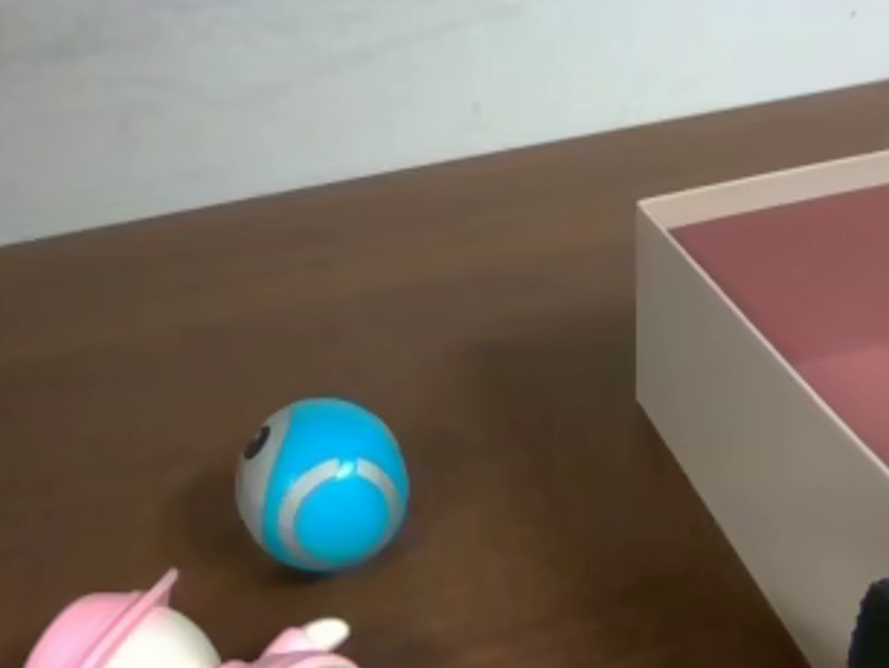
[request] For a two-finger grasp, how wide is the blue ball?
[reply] That'd be about 2.2 inches.
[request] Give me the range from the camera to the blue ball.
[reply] Depth: 12.0 inches.
